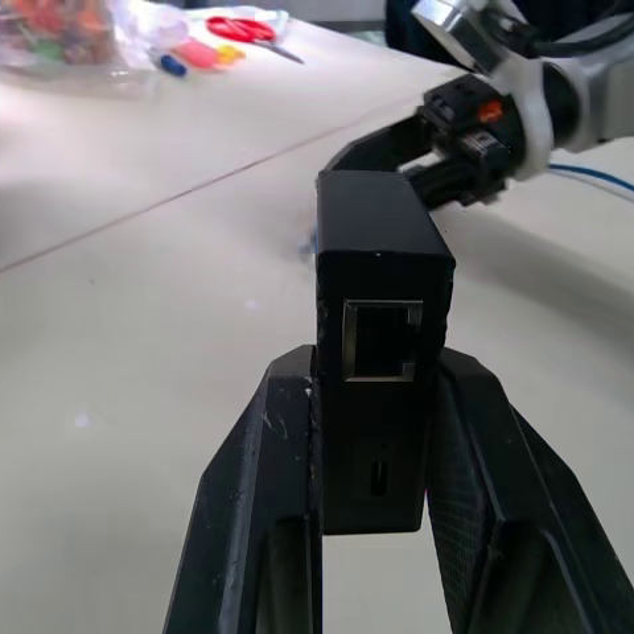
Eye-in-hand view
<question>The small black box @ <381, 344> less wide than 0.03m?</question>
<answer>yes</answer>
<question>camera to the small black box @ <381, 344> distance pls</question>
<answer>8.0cm</answer>
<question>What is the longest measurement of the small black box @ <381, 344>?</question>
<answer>7.0cm</answer>
